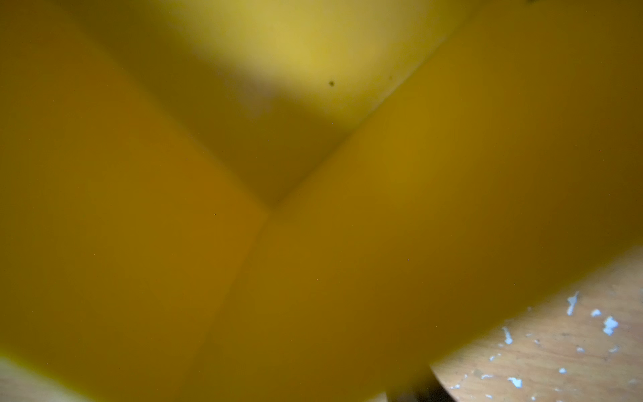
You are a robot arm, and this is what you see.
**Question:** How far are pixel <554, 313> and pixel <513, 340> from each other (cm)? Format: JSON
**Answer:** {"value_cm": 2.1}

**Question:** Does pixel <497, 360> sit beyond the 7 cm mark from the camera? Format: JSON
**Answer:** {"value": true}

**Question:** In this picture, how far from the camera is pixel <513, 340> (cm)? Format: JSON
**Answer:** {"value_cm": 10.9}

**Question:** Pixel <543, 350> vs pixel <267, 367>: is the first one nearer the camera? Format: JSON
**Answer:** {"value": false}

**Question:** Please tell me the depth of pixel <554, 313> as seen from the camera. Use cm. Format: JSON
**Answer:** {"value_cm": 10.3}

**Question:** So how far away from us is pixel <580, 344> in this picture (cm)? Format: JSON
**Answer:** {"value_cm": 10.9}

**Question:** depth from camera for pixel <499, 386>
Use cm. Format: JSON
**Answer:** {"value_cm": 12.2}

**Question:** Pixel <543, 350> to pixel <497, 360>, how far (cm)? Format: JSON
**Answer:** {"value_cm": 2.2}

